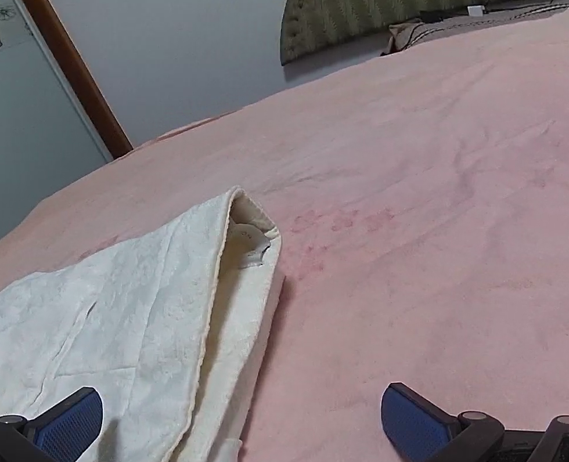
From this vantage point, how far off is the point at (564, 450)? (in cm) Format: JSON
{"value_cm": 6.9}
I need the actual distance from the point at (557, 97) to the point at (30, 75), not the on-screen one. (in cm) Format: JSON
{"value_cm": 150.2}
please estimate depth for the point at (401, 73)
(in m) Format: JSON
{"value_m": 0.502}
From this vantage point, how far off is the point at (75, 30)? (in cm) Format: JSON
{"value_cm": 138.4}
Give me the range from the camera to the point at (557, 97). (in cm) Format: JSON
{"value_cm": 28.9}
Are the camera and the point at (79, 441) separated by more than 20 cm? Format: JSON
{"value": false}
